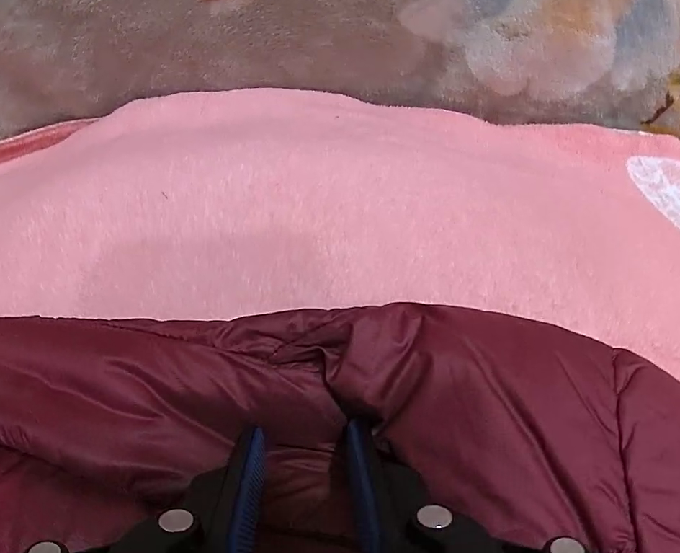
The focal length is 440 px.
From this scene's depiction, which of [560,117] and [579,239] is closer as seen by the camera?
[579,239]

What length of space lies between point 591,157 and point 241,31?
0.222m

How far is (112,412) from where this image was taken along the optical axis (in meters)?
0.111

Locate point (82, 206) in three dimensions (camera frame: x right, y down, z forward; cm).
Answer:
(-12.0, -3.6, 18.3)

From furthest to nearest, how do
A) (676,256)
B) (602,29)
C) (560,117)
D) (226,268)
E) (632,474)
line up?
(560,117)
(602,29)
(676,256)
(226,268)
(632,474)

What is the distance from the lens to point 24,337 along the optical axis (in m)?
0.126

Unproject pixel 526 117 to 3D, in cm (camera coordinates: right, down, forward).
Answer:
(12.9, -11.0, 27.3)

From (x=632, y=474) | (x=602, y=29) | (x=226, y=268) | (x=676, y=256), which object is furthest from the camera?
(x=602, y=29)

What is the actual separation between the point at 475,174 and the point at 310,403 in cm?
14.4

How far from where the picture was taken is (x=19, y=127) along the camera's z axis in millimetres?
256

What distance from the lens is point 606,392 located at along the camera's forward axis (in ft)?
0.328

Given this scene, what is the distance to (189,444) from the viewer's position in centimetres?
10.9

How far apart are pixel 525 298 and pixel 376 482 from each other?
0.092 metres

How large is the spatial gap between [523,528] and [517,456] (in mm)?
17

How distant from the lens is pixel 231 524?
7.2 centimetres

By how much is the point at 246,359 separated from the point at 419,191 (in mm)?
106

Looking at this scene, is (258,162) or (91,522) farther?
(258,162)

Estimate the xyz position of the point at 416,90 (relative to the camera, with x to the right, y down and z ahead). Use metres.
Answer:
(0.050, -0.120, 0.265)

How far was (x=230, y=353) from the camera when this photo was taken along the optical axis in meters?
0.124

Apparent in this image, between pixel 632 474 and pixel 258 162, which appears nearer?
pixel 632 474

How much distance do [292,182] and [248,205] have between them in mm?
22

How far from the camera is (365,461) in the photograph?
3.68 inches

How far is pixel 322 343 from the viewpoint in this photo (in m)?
0.124
